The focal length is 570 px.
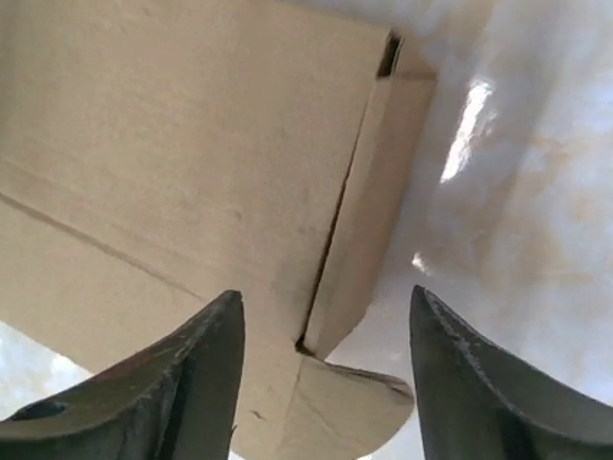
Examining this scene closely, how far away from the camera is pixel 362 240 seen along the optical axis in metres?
0.169

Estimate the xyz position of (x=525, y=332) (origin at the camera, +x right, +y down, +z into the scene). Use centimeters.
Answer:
(7.6, 3.5, 19.1)

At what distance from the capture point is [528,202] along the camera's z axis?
0.597 ft

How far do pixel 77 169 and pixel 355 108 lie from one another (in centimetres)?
10.0

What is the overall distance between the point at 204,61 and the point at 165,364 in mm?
99

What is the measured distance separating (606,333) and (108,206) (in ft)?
0.551

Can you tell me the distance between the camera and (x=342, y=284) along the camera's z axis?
0.165 m

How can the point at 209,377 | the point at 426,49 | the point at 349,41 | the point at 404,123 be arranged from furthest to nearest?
the point at 426,49
the point at 404,123
the point at 349,41
the point at 209,377

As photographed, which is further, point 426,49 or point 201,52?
point 426,49

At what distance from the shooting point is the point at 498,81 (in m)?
0.179

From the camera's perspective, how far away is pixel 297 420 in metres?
0.174

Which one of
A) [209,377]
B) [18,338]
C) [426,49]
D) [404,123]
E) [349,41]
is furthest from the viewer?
[18,338]

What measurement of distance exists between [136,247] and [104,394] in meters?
0.107

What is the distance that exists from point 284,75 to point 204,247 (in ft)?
0.187

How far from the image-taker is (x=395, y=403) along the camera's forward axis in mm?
170

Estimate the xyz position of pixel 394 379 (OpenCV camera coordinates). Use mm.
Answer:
(27, 46, 174)

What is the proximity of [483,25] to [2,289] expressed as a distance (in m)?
0.197

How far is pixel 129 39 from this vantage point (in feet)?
0.572

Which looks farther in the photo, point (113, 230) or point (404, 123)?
point (113, 230)

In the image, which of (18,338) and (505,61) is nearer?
(505,61)

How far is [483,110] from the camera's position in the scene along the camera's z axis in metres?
0.183

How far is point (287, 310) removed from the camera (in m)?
0.165

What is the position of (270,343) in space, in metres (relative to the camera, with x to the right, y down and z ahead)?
(-0.011, 0.034, 0.170)
